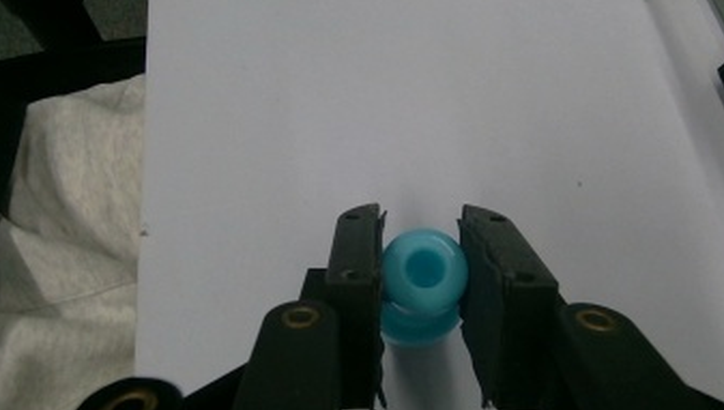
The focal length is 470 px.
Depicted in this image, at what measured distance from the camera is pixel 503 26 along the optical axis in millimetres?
157

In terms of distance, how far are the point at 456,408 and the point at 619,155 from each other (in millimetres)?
87

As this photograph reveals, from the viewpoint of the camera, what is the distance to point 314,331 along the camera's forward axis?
0.065 m

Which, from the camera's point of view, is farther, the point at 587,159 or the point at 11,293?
the point at 11,293

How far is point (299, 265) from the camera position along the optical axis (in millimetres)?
135

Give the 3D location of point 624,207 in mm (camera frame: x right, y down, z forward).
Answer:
(75, 1, 131)

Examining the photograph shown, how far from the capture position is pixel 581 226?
0.130 meters

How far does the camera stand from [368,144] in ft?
0.479

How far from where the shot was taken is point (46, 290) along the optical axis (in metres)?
0.221

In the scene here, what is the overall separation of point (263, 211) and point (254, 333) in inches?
1.41

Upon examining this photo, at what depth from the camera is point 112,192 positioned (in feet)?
0.845

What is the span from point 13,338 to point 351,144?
185 millimetres

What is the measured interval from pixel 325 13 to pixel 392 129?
53mm

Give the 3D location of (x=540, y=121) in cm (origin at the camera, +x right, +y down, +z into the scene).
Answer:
(5.5, -2.6, 14.3)

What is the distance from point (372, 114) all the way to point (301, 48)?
0.037 m

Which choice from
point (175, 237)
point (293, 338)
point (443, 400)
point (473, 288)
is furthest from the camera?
point (175, 237)

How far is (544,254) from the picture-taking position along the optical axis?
129 millimetres

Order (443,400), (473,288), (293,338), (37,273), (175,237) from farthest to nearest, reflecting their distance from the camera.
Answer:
(37,273), (175,237), (443,400), (473,288), (293,338)

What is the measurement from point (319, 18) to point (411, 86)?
0.044 meters

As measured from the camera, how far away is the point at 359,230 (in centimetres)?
9.2

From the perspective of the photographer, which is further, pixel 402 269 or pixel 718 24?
pixel 718 24

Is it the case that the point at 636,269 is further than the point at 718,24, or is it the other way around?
the point at 718,24

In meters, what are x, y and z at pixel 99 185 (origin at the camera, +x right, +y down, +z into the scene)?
(-0.143, -0.011, 0.258)
